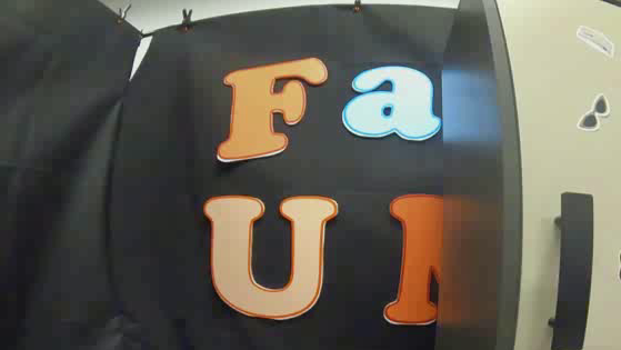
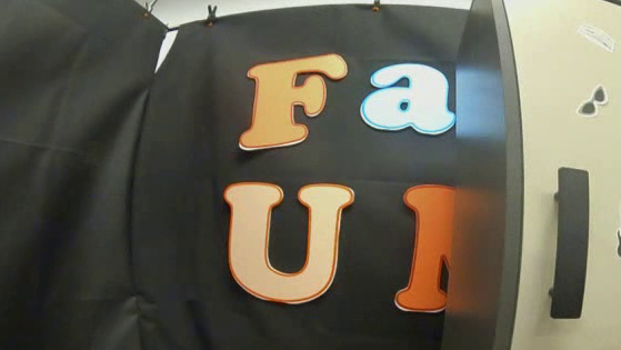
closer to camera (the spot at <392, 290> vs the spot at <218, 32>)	The spot at <392, 290>
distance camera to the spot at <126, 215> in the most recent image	87 cm
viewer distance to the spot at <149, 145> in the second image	94 cm
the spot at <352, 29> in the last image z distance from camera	97 cm
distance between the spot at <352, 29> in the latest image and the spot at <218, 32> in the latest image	43 cm
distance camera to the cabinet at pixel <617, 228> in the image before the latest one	24 cm
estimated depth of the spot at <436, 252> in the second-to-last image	66 cm
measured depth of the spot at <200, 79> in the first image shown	95 cm
